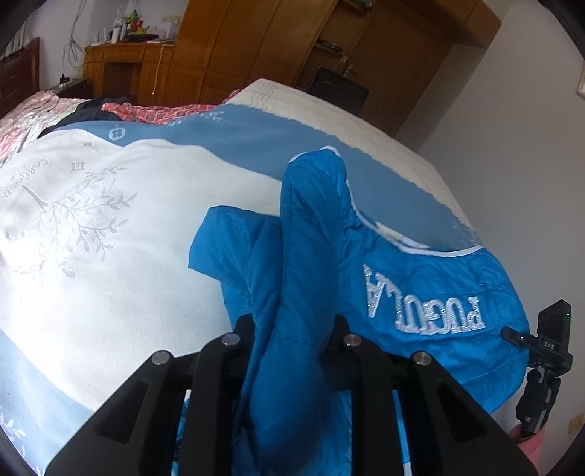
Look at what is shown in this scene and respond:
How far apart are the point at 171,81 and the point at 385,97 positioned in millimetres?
2117

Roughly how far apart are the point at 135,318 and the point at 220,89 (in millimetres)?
1966

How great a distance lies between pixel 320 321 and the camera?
8.8 centimetres

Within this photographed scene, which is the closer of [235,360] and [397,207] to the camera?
[235,360]

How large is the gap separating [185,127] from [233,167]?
0.14 m

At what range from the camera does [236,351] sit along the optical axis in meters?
0.07

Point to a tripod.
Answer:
[546, 354]

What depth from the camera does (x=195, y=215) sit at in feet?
0.77

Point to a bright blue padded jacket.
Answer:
[410, 279]

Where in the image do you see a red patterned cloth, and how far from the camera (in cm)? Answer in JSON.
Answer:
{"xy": [151, 111], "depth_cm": 70.9}

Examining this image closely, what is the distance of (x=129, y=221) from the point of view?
0.20 m

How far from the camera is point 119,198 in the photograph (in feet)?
0.68

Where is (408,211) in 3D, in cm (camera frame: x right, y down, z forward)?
(26.2, -5.9, 47.0)

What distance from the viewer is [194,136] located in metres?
0.33

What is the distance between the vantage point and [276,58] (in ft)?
4.51

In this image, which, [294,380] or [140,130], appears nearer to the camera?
[294,380]

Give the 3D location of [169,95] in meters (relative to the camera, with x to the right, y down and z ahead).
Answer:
(-1.089, -1.268, 1.528)

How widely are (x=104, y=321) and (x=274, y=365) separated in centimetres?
16.9

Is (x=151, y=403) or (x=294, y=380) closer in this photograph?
(x=151, y=403)

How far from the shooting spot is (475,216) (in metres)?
1.13
